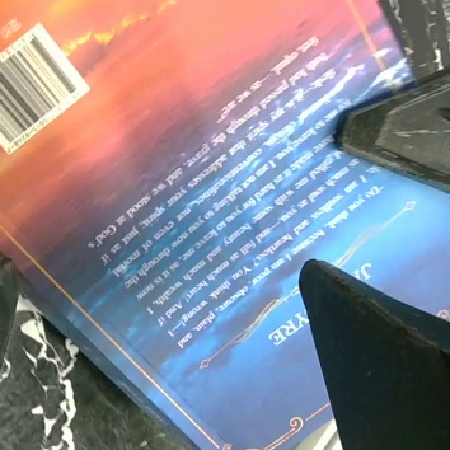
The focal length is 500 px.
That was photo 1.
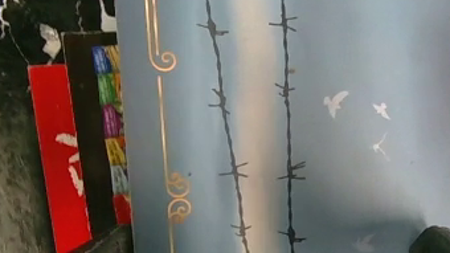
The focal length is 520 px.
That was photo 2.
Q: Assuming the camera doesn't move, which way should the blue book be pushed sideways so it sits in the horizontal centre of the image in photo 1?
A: Right.
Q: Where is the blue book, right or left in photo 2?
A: Right.
